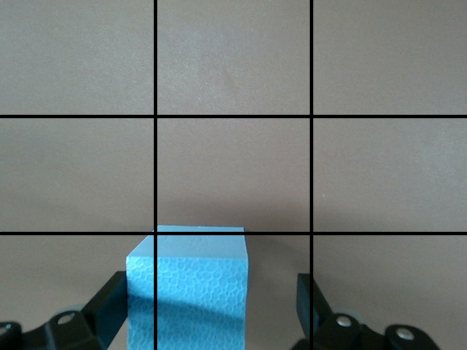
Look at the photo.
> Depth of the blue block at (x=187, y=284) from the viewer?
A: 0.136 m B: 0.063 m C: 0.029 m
A
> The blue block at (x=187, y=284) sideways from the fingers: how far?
left by 0.012 m
